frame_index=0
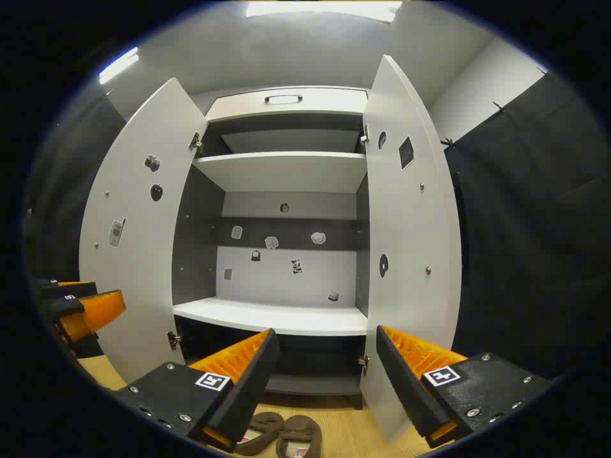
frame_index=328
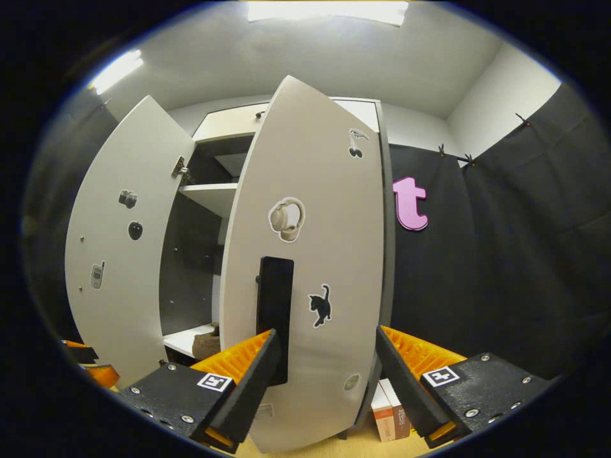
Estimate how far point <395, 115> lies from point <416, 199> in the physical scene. Point <416, 199> and point <395, 115> sit about 1448 mm from each other.
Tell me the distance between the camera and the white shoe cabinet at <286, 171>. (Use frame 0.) The camera is separated from the white shoe cabinet at <286, 171> by 561 mm.
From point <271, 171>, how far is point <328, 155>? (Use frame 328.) distance from point <271, 171> to point <328, 155> is roughly 107 mm
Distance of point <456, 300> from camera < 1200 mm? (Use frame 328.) Yes
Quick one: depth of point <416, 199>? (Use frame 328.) Seen from the camera, point <416, 199> lies at a depth of 866 mm.
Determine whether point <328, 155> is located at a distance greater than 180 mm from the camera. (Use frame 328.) Yes
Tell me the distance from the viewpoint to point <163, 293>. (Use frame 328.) The distance from the camera to point <163, 293> is 389 mm.
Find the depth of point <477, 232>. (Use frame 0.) Point <477, 232> is at a depth of 720 mm.
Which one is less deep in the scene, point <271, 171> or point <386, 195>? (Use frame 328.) Of point <271, 171> and point <386, 195>, the one in front from the camera's view is point <271, 171>.
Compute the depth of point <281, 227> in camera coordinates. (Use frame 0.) The distance from the camera to point <281, 227> is 706 mm.
